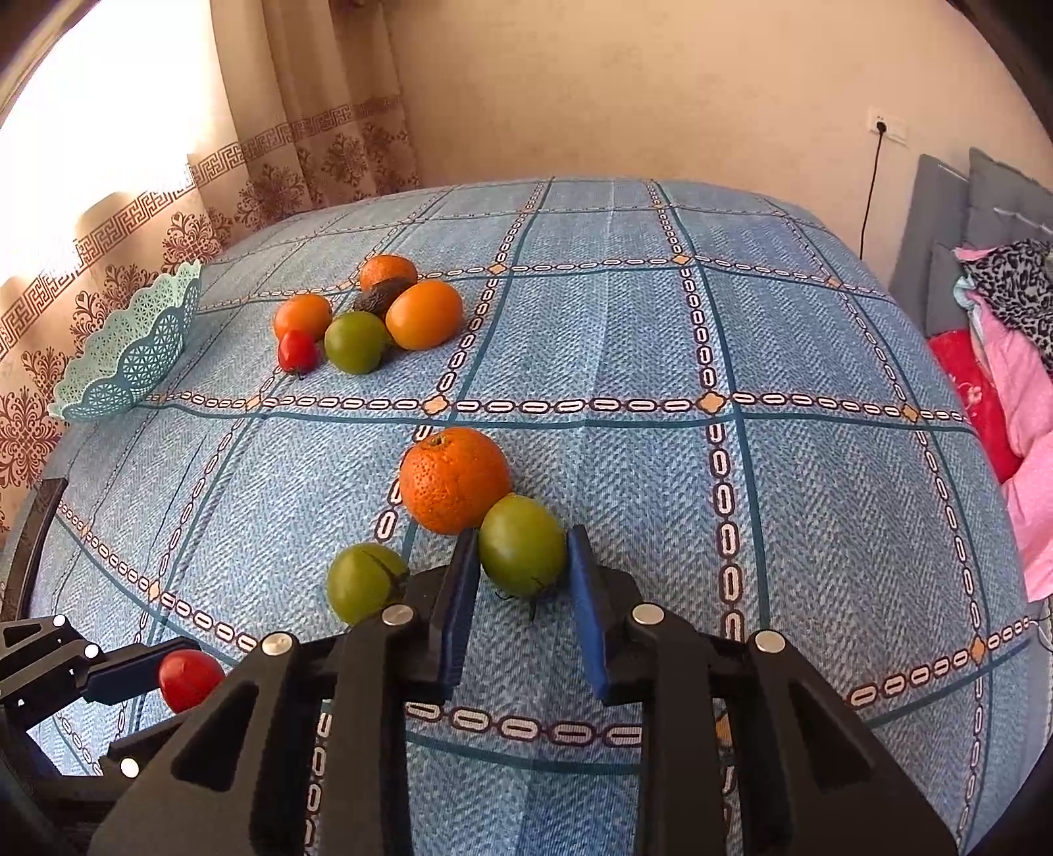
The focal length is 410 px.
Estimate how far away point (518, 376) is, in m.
0.198
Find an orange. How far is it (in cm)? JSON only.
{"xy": [455, 477], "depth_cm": 13.1}
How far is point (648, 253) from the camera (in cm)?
25.8
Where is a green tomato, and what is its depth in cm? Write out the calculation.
Position in the image: (520, 539)
Endpoints: (487, 513), (555, 581)
Size in the image = sqrt((555 - 487)^2 + (581 - 513)^2) = 96 px
Actual size: about 2.9 cm
Depth = focal length * actual size / size in the image = 410 * 2.9 / 96 = 12.4 cm
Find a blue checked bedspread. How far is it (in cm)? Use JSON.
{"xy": [682, 363], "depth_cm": 18.6}
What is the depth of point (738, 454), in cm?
14.6
